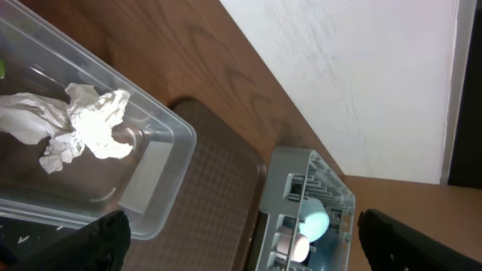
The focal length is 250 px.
Q1. Fingertips: closer than 37 centimeters to the white tissue at pixel (38,117)? Write 1 for yes and 0 for no.
A1. 1

